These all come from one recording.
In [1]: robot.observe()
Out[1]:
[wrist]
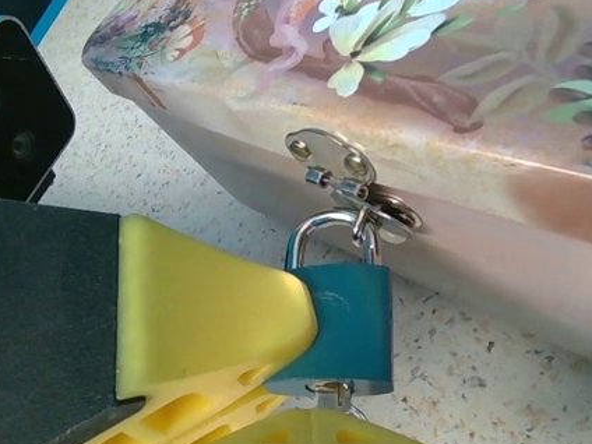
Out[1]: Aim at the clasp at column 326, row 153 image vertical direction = up
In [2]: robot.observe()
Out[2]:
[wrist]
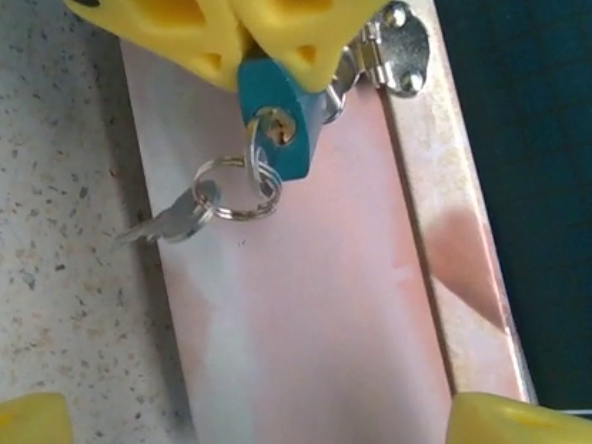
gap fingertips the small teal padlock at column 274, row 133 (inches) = 2
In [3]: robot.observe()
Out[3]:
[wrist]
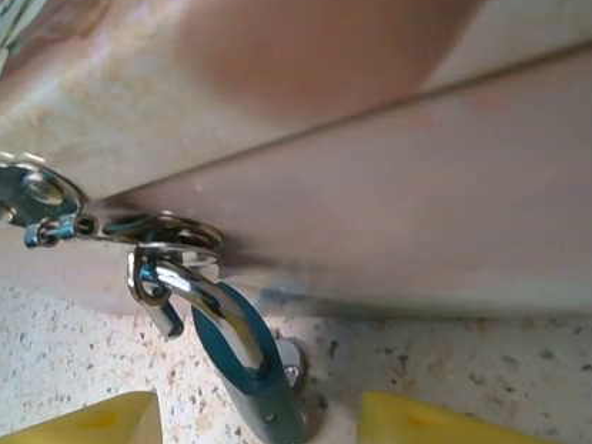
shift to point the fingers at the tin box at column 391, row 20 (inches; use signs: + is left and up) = 0, 3
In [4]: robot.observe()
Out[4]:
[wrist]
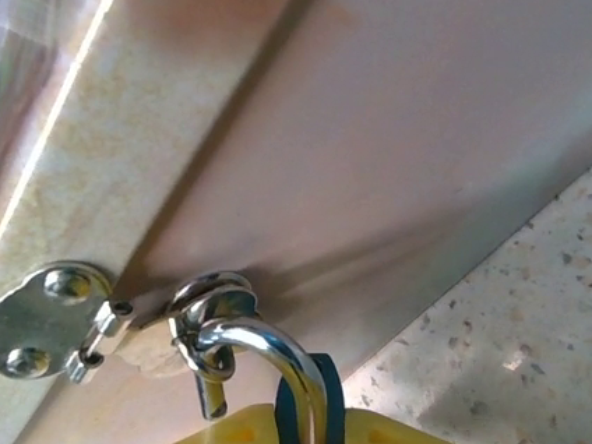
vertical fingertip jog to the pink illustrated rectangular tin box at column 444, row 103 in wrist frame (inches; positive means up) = 2
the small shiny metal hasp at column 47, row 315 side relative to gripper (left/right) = left
